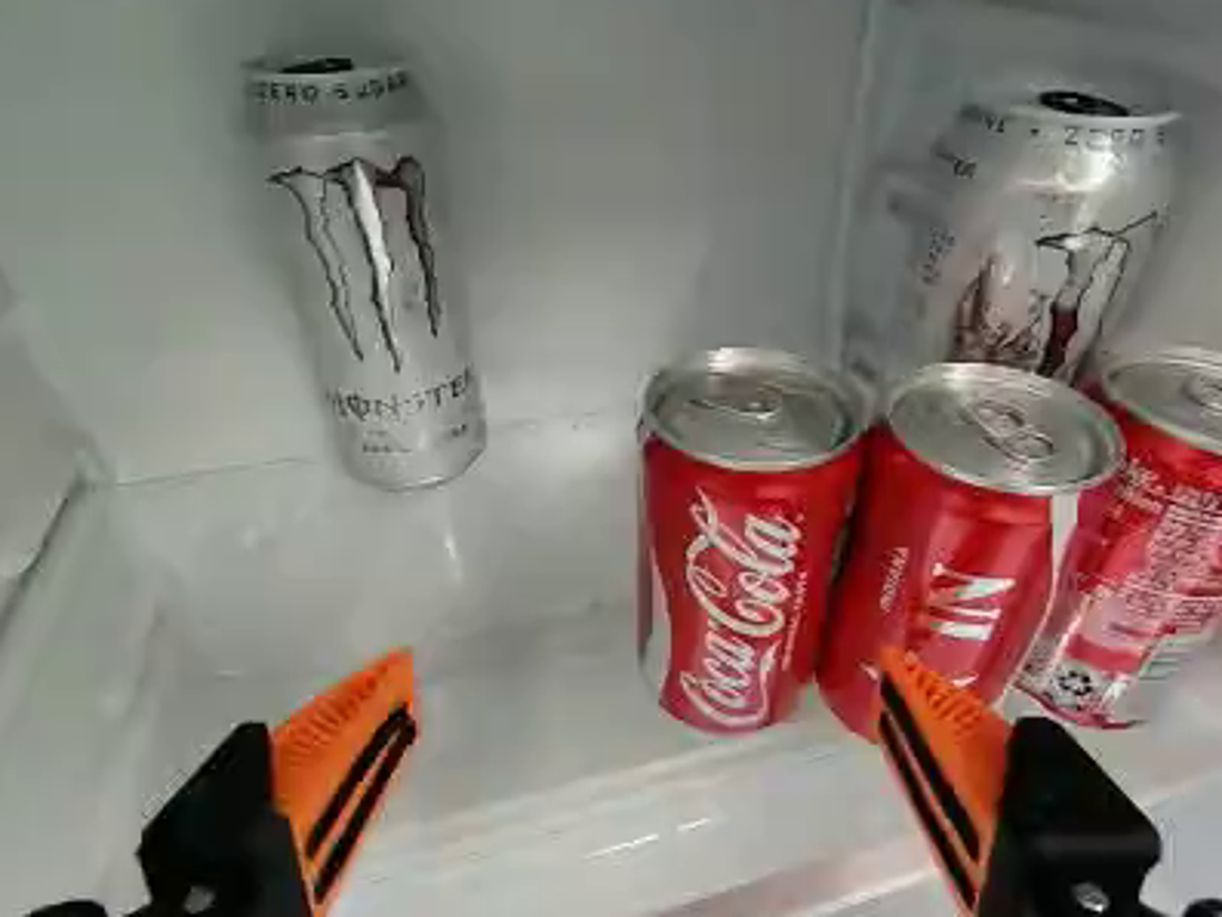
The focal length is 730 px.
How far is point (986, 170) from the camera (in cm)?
19.9
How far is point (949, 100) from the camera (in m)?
0.30
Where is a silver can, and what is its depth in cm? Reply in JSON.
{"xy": [346, 130], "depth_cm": 23.1}
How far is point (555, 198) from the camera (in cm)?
32.1
